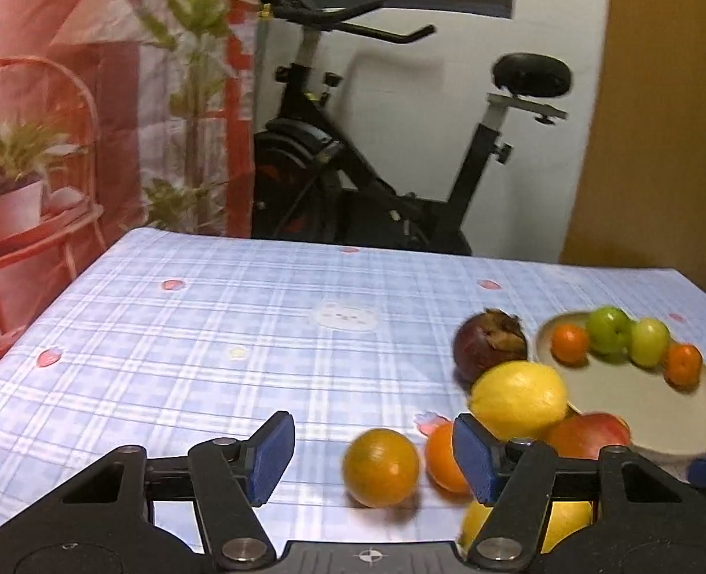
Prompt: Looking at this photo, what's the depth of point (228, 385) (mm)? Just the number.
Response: 309

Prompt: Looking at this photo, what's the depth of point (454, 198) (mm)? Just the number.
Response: 1129

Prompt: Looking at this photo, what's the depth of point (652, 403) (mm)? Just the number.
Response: 302

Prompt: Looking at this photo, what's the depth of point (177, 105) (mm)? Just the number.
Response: 940

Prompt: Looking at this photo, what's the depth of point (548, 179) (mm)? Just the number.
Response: 1285

